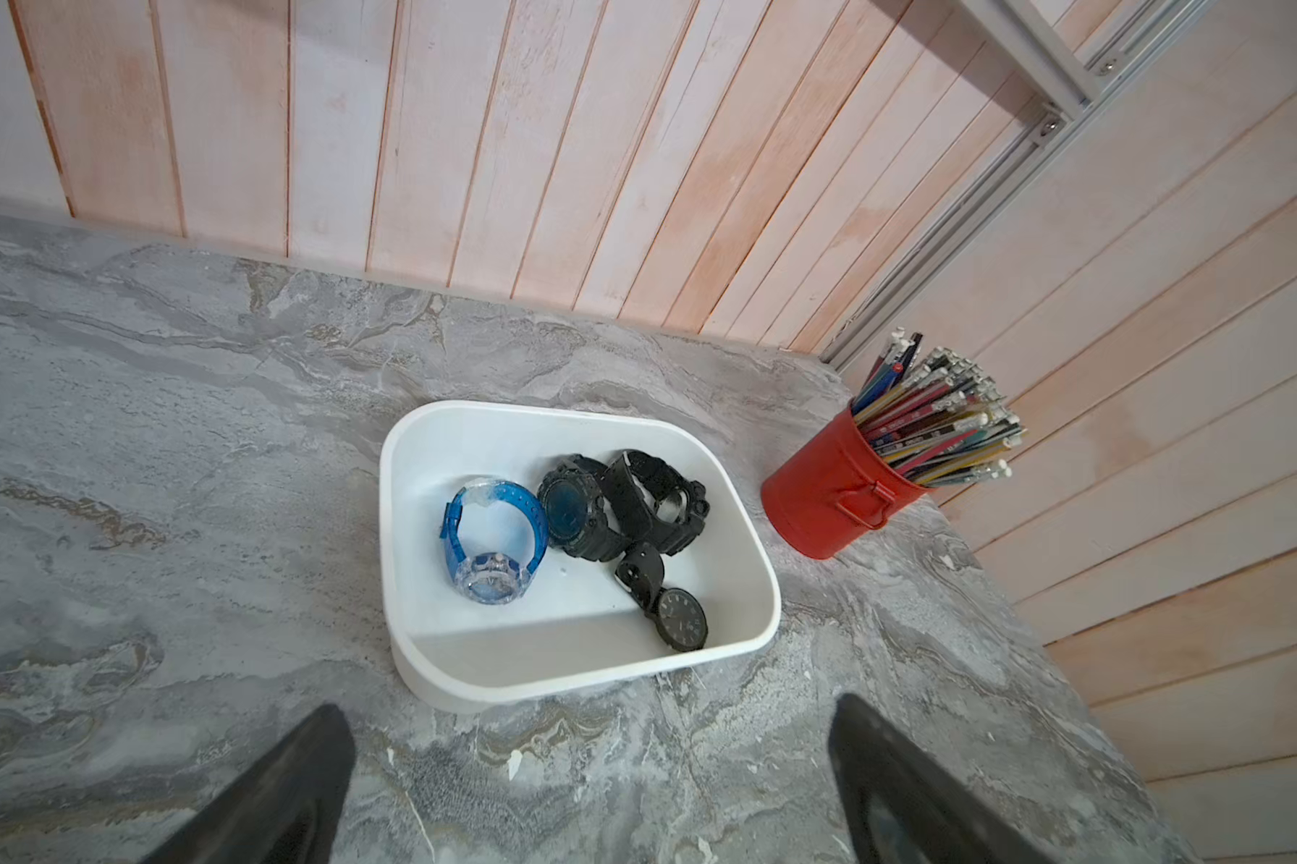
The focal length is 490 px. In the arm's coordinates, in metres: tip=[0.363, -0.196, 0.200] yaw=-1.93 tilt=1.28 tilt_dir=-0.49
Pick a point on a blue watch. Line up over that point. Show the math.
Blue watch: pixel (488, 577)
Spot straight below the gripper: (422, 854)
Gap right in the image ~ 0.003 m
Gap up in the image ~ 0.110 m
Image right, in the arm's axes = (cos(yaw), sin(yaw)) = (cos(-1.93), sin(-1.93)) = (-0.352, -0.936)
Image up, in the arm's axes = (-sin(yaw), cos(yaw)) = (0.936, -0.352)
Move = gap right * image right + gap up * image up = 0.003 * (-0.352, -0.936) + 0.110 * (0.936, -0.352) = (0.102, -0.042) m
Target = tip + move = (0.363, -0.196) + (0.102, -0.042) = (0.465, -0.238) m
Length of the move = sqrt(0.102**2 + (-0.042)**2) = 0.110 m
Lined up before the move (within 0.02 m)? 0.110 >= 0.02, so no
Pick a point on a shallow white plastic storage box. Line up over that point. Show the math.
Shallow white plastic storage box: pixel (479, 655)
Spot straight below the gripper: (422, 854)
Gap right in the image ~ 0.011 m
Gap up in the image ~ 0.082 m
Image right, in the arm's axes = (cos(yaw), sin(yaw)) = (cos(-1.93), sin(-1.93)) = (-0.352, -0.936)
Image up, in the arm's axes = (-sin(yaw), cos(yaw)) = (0.936, -0.352)
Move = gap right * image right + gap up * image up = 0.011 * (-0.352, -0.936) + 0.082 * (0.936, -0.352) = (0.073, -0.039) m
Target = tip + move = (0.363, -0.196) + (0.073, -0.039) = (0.436, -0.235) m
Length of the move = sqrt(0.073**2 + (-0.039)**2) = 0.083 m
Lined up before the move (within 0.02 m)? 0.083 >= 0.02, so no
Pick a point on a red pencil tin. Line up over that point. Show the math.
Red pencil tin: pixel (831, 496)
Spot straight below the gripper: (422, 854)
Gap right in the image ~ 0.271 m
Gap up in the image ~ 0.227 m
Image right, in the arm's axes = (cos(yaw), sin(yaw)) = (cos(-1.93), sin(-1.93)) = (-0.352, -0.936)
Image up, in the arm's axes = (-sin(yaw), cos(yaw)) = (0.936, -0.352)
Move = gap right * image right + gap up * image up = 0.271 * (-0.352, -0.936) + 0.227 * (0.936, -0.352) = (0.117, -0.334) m
Target = tip + move = (0.363, -0.196) + (0.117, -0.334) = (0.480, -0.530) m
Length of the move = sqrt(0.117**2 + (-0.334)**2) = 0.354 m
Lined up before the move (within 0.02 m)? 0.354 >= 0.02, so no
